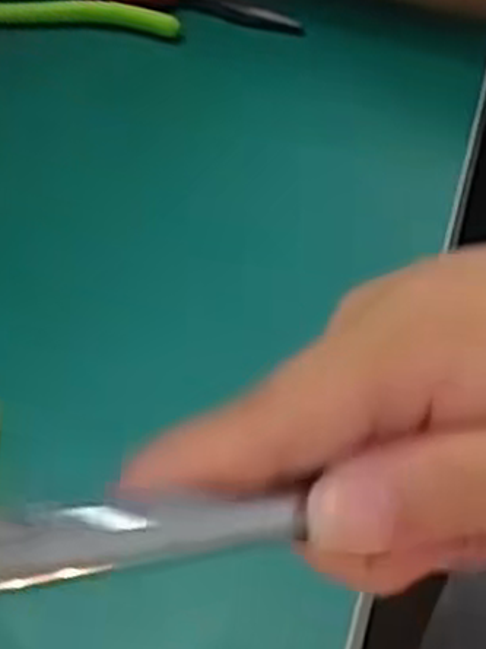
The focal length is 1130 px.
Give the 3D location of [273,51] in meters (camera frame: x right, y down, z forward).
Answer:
(0.015, -0.126, 0.546)

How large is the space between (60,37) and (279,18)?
0.345 feet

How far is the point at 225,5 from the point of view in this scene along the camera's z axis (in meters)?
0.554

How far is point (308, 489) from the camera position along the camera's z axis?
0.761 ft

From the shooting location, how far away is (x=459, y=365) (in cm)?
22.3

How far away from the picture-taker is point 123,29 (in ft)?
1.842

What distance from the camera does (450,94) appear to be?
51.3cm

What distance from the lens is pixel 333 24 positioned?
1.767 feet

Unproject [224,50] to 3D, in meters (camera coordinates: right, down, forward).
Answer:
(-0.008, -0.127, 0.553)

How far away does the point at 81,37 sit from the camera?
1.854 feet

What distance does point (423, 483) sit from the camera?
8.88 inches

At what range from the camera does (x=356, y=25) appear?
535 millimetres

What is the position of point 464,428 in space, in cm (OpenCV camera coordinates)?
(4.6, 2.1, 22.9)

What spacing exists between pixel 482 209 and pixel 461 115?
13.3 centimetres
